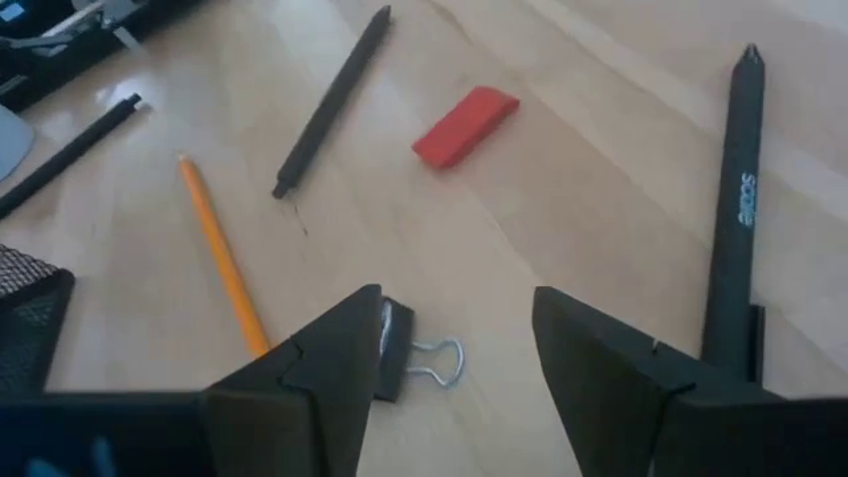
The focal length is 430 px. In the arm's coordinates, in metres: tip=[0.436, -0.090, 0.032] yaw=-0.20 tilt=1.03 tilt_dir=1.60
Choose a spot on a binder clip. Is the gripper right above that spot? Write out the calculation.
Binder clip: pixel (422, 358)
Spot straight below the gripper: (499, 361)
Error right in the picture ≈ -0.026 m
Error up in the picture ≈ 0.005 m
Picture right, in the arm's axes = (cos(yaw), sin(yaw)) = (cos(-0.20), sin(-0.20)) = (0.980, -0.199)
Picture up, in the arm's axes = (-sin(yaw), cos(yaw)) = (0.199, 0.980)
Move = error right · picture right + error up · picture up = -0.026 · (0.980, -0.199) + 0.005 · (0.199, 0.980) = (-0.024, 0.010) m
New position = tip + move = (0.436, -0.090) + (-0.024, 0.010) = (0.412, -0.080) m
Length of the move = √((-0.024)² + 0.010²) = 0.026 m
Lined up (within 0.02 m)? 0.026 ≥ 0.02, so no
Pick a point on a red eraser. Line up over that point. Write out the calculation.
Red eraser: pixel (464, 127)
Spot straight below the gripper: (499, 361)
Error right in the picture ≈ -0.002 m
Error up in the picture ≈ 0.102 m
Picture right, in the arm's axes = (cos(yaw), sin(yaw)) = (cos(-0.20), sin(-0.20)) = (0.980, -0.199)
Picture up, in the arm's axes = (-sin(yaw), cos(yaw)) = (0.199, 0.980)
Move = error right · picture right + error up · picture up = -0.002 · (0.980, -0.199) + 0.102 · (0.199, 0.980) = (0.018, 0.100) m
New position = tip + move = (0.436, -0.090) + (0.018, 0.100) = (0.454, 0.010) m
Length of the move = √(0.018² + 0.100²) = 0.102 m
Lined up to begin with (within 0.02 m)? 0.102 ≥ 0.02, so no
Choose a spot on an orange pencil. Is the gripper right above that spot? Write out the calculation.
Orange pencil: pixel (223, 259)
Spot straight below the gripper: (499, 361)
Error right in the picture ≈ -0.123 m
Error up in the picture ≈ 0.062 m
Picture right, in the arm's axes = (cos(yaw), sin(yaw)) = (cos(-0.20), sin(-0.20)) = (0.980, -0.199)
Picture up, in the arm's axes = (-sin(yaw), cos(yaw)) = (0.199, 0.980)
Move = error right · picture right + error up · picture up = -0.123 · (0.980, -0.199) + 0.062 · (0.199, 0.980) = (-0.108, 0.085) m
New position = tip + move = (0.436, -0.090) + (-0.108, 0.085) = (0.328, -0.005) m
Length of the move = √((-0.108)² + 0.085²) = 0.137 m
Lined up (within 0.02 m)? 0.137 ≥ 0.02, so no
